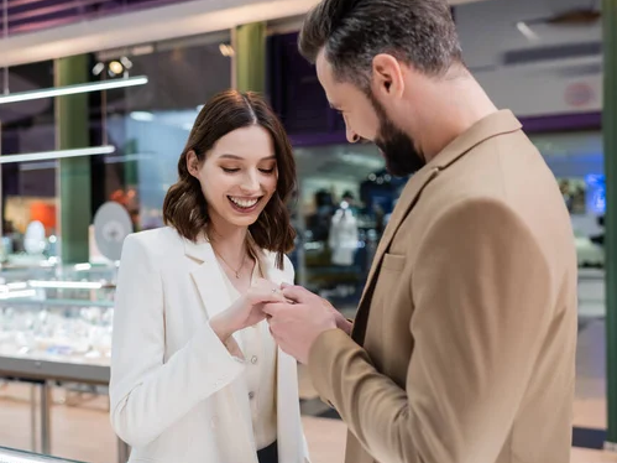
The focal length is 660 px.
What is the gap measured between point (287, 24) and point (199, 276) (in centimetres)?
517

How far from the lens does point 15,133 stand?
663 centimetres

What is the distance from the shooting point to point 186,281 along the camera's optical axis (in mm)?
1404

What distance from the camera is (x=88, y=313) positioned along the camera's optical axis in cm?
382

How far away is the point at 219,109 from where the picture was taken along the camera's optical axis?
1470 mm

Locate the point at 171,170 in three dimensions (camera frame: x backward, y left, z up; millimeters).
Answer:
(-6337, 1322, 589)

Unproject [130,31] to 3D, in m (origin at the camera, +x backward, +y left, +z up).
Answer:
(-6.09, 1.65, 1.85)

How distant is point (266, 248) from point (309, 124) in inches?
196

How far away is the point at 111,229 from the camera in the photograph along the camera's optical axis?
6.22 metres

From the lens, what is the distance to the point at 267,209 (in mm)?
1664

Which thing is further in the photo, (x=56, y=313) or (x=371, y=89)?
(x=56, y=313)

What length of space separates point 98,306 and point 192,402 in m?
2.76

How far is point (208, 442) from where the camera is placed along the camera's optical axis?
53.5 inches

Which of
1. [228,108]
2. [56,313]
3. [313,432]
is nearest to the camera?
[228,108]

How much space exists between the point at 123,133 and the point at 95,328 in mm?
3438

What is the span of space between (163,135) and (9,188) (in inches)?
63.8

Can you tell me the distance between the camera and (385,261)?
87cm

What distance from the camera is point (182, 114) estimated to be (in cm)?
643

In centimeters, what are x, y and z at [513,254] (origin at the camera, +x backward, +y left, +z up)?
(-73, -23, -3)

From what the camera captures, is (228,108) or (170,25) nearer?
(228,108)

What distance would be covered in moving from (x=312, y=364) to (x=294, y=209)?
5808 mm

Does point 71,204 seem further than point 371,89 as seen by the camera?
Yes

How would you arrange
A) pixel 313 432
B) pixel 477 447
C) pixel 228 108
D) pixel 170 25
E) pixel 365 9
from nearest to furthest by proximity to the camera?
pixel 477 447
pixel 365 9
pixel 228 108
pixel 313 432
pixel 170 25
